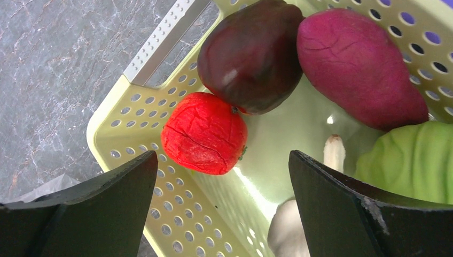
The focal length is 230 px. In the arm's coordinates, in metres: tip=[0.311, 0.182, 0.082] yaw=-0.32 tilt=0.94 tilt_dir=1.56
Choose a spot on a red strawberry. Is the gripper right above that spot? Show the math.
Red strawberry: pixel (204, 134)
Spot straight below the gripper: (236, 151)
Offset right in the picture ~ -0.019 m
Offset up in the picture ~ 0.013 m
Picture right, in the arm's axes = (cos(yaw), sin(yaw)) = (cos(-0.32), sin(-0.32)) = (0.949, -0.315)
Picture up, in the arm's axes = (-sin(yaw), cos(yaw)) = (0.315, 0.949)
Move = offset right * picture right + offset up * picture up = -0.019 * (0.949, -0.315) + 0.013 * (0.315, 0.949) = (-0.014, 0.018) m
Target = tip + move = (0.311, 0.182) + (-0.014, 0.018) = (0.297, 0.200) m
Distance to move = sqrt((-0.014)**2 + 0.018**2) = 0.023 m
Lined up (within 0.02 m)? 0.023 >= 0.02, so no
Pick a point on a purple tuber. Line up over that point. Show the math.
Purple tuber: pixel (360, 64)
Spot straight below the gripper: (236, 151)
Offset right in the picture ~ 0.078 m
Offset up in the picture ~ 0.050 m
Picture right, in the arm's axes = (cos(yaw), sin(yaw)) = (cos(-0.32), sin(-0.32)) = (0.949, -0.315)
Picture up, in the arm's axes = (-sin(yaw), cos(yaw)) = (0.315, 0.949)
Move = offset right * picture right + offset up * picture up = 0.078 * (0.949, -0.315) + 0.050 * (0.315, 0.949) = (0.090, 0.023) m
Target = tip + move = (0.311, 0.182) + (0.090, 0.023) = (0.401, 0.205) m
Distance to move = sqrt(0.090**2 + 0.023**2) = 0.093 m
Lined up already (within 0.02 m)? 0.093 >= 0.02, so no
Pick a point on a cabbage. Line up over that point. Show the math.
Cabbage: pixel (411, 161)
Spot straight below the gripper: (236, 151)
Offset right in the picture ~ 0.101 m
Offset up in the picture ~ 0.000 m
Picture right, in the arm's axes = (cos(yaw), sin(yaw)) = (cos(-0.32), sin(-0.32)) = (0.949, -0.315)
Picture up, in the arm's axes = (-sin(yaw), cos(yaw)) = (0.315, 0.949)
Move = offset right * picture right + offset up * picture up = 0.101 * (0.949, -0.315) + 0.000 * (0.315, 0.949) = (0.096, -0.032) m
Target = tip + move = (0.311, 0.182) + (0.096, -0.032) = (0.407, 0.150) m
Distance to move = sqrt(0.096**2 + (-0.032)**2) = 0.101 m
Lined up already (within 0.02 m)? 0.101 >= 0.02, so no
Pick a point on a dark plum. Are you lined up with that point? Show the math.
Dark plum: pixel (251, 53)
Spot straight below the gripper: (236, 151)
Offset right in the picture ~ 0.021 m
Offset up in the picture ~ 0.062 m
Picture right, in the arm's axes = (cos(yaw), sin(yaw)) = (cos(-0.32), sin(-0.32)) = (0.949, -0.315)
Picture up, in the arm's axes = (-sin(yaw), cos(yaw)) = (0.315, 0.949)
Move = offset right * picture right + offset up * picture up = 0.021 * (0.949, -0.315) + 0.062 * (0.315, 0.949) = (0.039, 0.052) m
Target = tip + move = (0.311, 0.182) + (0.039, 0.052) = (0.350, 0.234) m
Distance to move = sqrt(0.039**2 + 0.052**2) = 0.065 m
Lined up (within 0.02 m)? 0.065 >= 0.02, so no
